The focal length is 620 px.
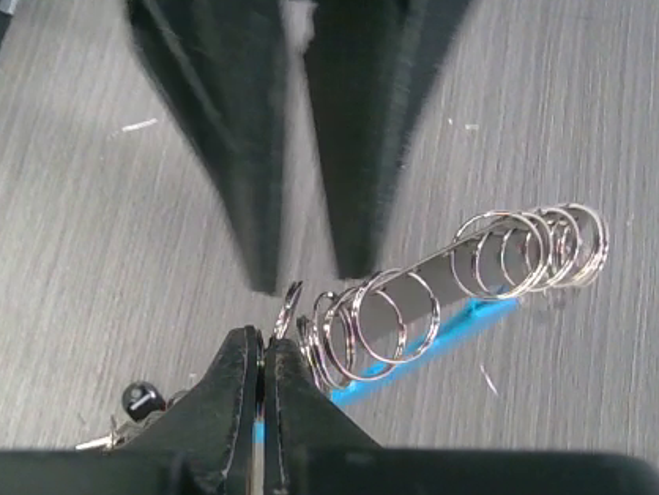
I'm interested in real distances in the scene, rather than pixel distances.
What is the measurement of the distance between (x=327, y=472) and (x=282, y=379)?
0.250ft

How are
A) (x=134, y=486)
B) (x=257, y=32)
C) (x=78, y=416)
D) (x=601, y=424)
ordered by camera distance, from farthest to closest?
(x=601, y=424)
(x=78, y=416)
(x=257, y=32)
(x=134, y=486)

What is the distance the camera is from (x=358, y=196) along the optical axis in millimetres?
151

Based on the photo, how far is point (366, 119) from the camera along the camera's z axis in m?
0.142

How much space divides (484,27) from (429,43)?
0.407m

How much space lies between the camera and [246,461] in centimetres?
7.8

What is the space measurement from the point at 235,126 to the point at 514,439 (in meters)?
0.368

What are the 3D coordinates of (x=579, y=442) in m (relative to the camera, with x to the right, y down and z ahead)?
(0.174, 0.136, 0.439)

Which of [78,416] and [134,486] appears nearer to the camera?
[134,486]

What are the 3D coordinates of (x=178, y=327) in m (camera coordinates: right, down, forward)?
(-0.095, 0.050, 0.380)

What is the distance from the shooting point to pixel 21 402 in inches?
13.52

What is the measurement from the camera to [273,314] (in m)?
0.399

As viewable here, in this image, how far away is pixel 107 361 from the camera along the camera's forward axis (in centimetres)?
36.3

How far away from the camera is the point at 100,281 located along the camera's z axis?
14.68 inches

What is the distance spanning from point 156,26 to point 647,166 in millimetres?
471

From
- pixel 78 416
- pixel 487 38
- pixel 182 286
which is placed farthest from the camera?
pixel 487 38

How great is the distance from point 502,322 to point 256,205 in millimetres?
342

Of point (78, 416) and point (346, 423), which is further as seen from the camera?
point (78, 416)

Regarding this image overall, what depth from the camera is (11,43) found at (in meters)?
0.394

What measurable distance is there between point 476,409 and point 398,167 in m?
0.317

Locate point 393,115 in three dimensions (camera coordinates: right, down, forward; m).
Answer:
(0.014, -0.028, 0.137)

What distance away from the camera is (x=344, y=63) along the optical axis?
0.149m

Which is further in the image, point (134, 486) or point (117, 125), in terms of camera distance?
point (117, 125)
